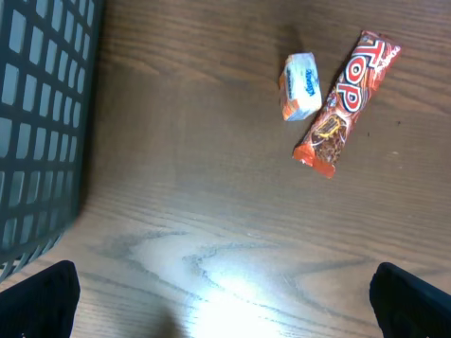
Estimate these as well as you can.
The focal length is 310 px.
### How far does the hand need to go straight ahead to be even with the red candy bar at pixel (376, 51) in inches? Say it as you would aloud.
twelve inches

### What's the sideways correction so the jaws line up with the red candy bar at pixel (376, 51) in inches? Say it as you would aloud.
seven inches right

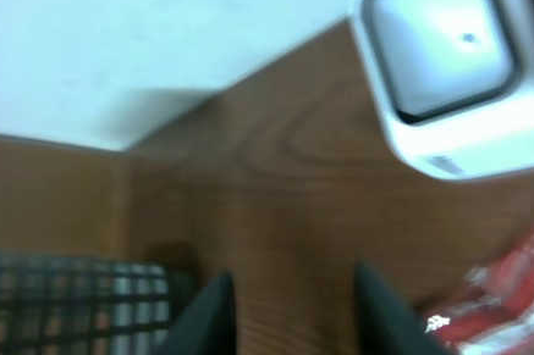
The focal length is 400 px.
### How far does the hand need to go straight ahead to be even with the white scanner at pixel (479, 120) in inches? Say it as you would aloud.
four inches

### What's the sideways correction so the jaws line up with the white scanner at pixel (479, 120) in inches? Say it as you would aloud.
four inches right

